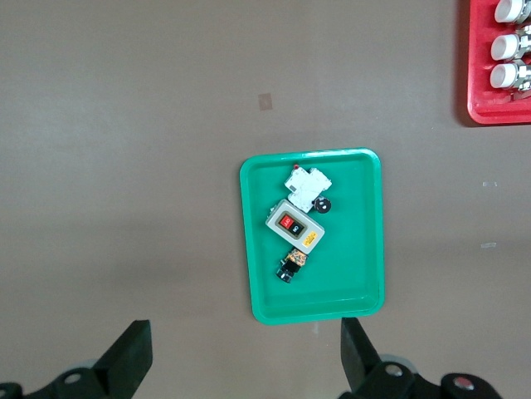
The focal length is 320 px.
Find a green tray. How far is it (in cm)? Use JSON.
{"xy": [340, 283], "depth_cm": 65.5}
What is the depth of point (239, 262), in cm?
64.4
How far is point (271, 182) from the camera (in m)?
0.619
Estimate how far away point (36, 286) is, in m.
0.635
